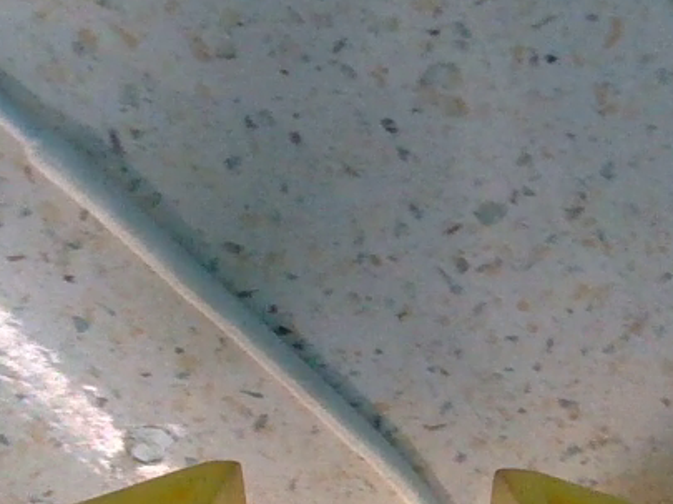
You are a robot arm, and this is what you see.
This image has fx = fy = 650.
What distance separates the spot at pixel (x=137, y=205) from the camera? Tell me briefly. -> Close to 99 millimetres.
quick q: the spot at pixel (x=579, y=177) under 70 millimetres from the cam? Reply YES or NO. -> NO
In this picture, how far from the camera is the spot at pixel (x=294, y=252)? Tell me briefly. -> Depth: 105 millimetres.
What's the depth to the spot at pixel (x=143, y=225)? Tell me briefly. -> Somewhere near 100 millimetres.
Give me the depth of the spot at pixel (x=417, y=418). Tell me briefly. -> Roughly 119 millimetres.
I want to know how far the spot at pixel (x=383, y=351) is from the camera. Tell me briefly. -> I'd say 113 millimetres.
